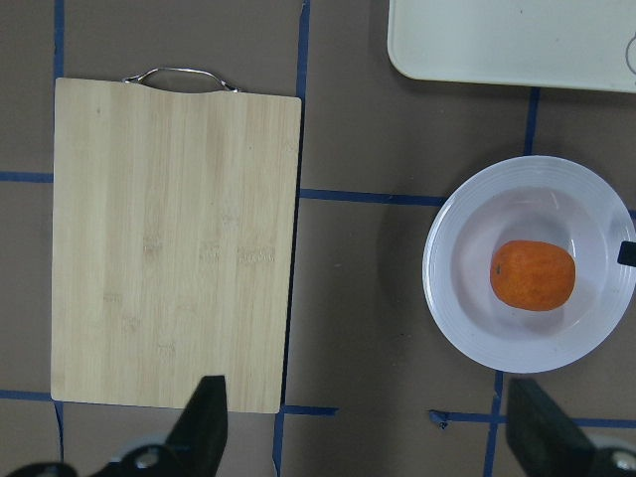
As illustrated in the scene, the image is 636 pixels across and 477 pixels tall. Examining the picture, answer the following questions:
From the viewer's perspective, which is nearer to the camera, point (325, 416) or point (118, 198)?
point (118, 198)

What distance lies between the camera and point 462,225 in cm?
46.7

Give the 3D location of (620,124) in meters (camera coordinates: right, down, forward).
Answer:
(0.315, -0.122, 0.483)

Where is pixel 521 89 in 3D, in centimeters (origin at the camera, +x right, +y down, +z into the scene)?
(20.6, -15.5, 47.4)

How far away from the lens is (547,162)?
0.46m

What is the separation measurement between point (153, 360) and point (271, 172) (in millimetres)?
236

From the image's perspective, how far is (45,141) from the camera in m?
0.47

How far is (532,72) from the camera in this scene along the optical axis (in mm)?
469

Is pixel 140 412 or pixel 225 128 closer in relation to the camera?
pixel 225 128

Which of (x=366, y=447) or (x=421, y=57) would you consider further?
(x=366, y=447)

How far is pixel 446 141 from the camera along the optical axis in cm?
47.9

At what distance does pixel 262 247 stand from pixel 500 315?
10.40 inches

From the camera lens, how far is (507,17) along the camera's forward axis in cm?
46.1

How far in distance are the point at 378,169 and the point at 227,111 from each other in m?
0.17

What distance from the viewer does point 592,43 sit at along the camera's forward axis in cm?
46.7

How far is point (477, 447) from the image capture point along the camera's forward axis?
52.4 cm

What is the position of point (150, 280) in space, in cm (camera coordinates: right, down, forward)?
(-17.8, 4.2, 48.2)

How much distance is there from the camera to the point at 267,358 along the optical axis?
0.50m

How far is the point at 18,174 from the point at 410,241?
413 mm

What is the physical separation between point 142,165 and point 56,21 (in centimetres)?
16.3

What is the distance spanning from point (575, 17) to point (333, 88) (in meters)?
0.26
